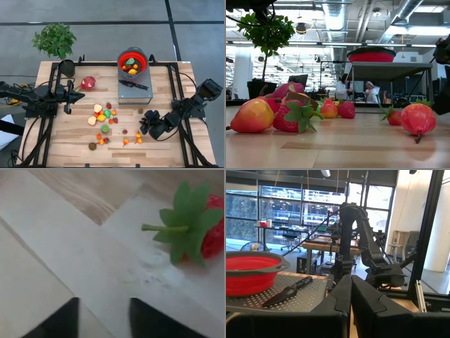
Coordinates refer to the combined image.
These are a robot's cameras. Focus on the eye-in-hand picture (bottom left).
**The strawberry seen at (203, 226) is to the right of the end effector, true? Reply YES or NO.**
YES

